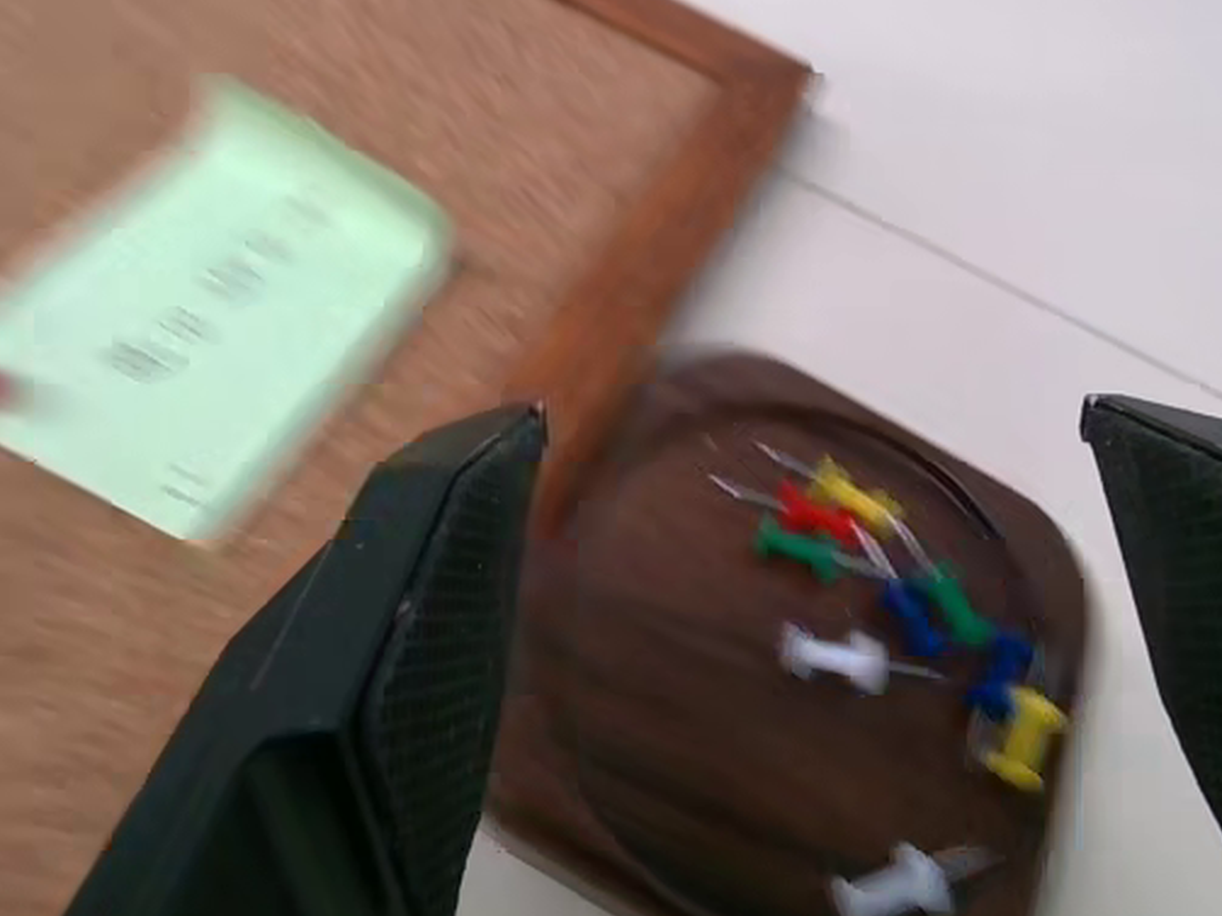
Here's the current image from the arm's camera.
How wide is the green note at [212, 307] from the gripper's point of view? A rough figure will do. Write numbers in words. Answer: three inches
